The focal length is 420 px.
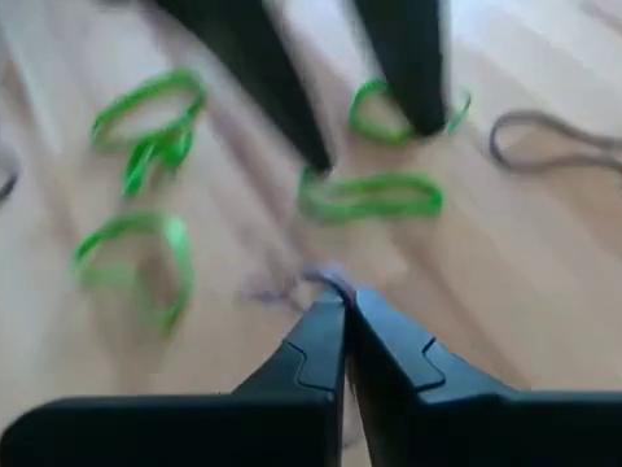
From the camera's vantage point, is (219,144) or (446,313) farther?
(219,144)

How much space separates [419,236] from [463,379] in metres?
0.152

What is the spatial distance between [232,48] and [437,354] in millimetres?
66

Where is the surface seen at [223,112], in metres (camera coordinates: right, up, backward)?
(-0.053, 0.073, -0.254)

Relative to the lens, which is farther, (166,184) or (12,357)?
(166,184)

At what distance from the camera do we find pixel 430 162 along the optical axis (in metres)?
0.231

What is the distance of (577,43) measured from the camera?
0.896ft

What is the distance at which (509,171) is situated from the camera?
226 millimetres

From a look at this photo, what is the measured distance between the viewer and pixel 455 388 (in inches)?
2.32

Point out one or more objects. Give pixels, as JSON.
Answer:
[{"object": "dark band", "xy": [323, 278]}]

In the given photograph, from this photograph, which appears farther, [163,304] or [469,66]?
[469,66]

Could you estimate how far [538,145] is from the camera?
0.766 ft

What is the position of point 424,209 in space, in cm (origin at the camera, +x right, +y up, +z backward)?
(5.8, 1.2, -21.6)

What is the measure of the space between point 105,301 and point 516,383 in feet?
0.613

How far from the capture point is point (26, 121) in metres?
0.255

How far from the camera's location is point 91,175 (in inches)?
9.20

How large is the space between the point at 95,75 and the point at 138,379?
0.202 meters

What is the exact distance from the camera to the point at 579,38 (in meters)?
0.275
